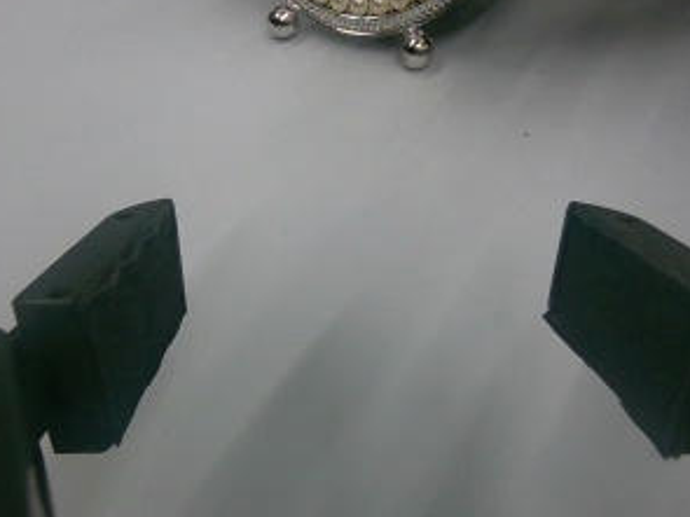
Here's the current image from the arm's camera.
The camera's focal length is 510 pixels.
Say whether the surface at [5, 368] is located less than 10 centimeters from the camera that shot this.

yes

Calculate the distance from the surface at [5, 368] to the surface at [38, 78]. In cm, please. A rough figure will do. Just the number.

19

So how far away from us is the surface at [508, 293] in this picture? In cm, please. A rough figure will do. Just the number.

14

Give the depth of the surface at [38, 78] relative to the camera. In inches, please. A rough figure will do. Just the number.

8

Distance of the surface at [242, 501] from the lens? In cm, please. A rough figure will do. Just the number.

11

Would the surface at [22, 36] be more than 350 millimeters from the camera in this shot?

no

